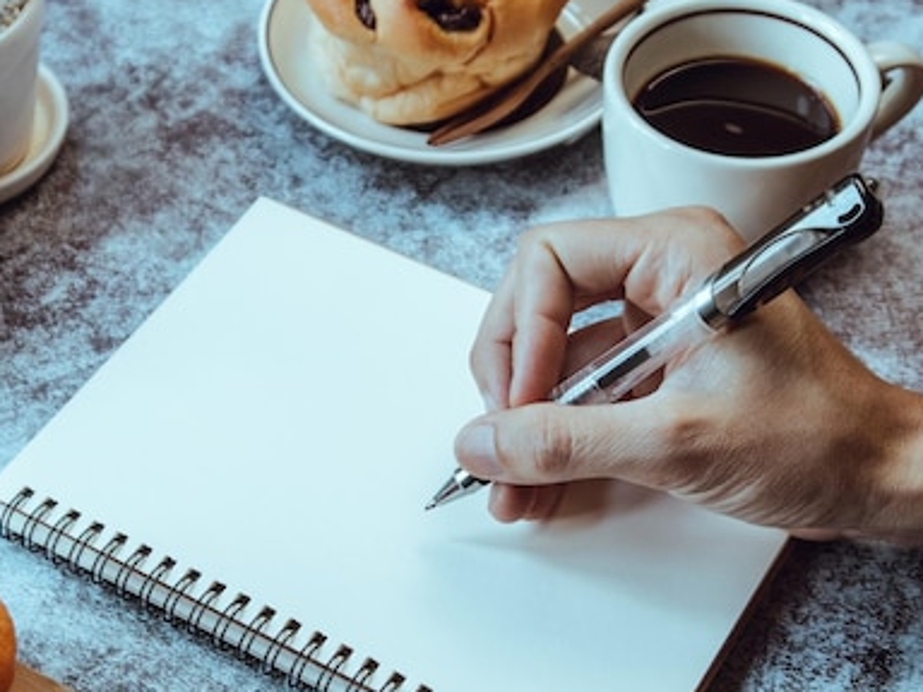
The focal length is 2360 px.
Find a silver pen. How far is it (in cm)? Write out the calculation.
Location: (715, 301)
Edges: (426, 508), (873, 195)
Apparent size = √((873 - 426)² + (508 - 195)²) = 546 px
Actual size ≈ 15.2 cm
Depth = focal length × actual size / apparent size = 2360 × 15.2 / 546 = 65.7 cm
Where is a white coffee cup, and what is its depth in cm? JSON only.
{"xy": [777, 46], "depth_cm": 79.4}
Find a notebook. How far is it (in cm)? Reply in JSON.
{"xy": [342, 532], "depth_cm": 71.8}
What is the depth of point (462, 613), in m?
0.699
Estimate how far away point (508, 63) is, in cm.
82.1
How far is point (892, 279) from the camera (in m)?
0.805
